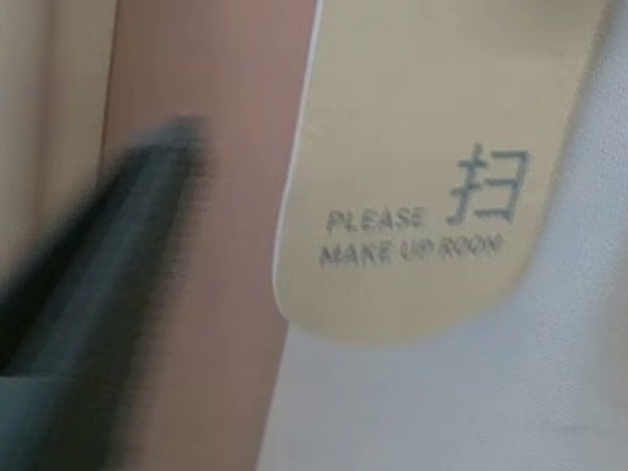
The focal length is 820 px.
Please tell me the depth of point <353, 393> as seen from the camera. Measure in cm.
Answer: 39.2 cm.
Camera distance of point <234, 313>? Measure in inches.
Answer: 21.8 in.
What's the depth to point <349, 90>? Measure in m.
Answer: 0.213 m.
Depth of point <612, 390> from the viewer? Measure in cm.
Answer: 27.4 cm.
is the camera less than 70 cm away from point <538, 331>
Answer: Yes.
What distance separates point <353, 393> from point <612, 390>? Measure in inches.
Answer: 5.8 in.
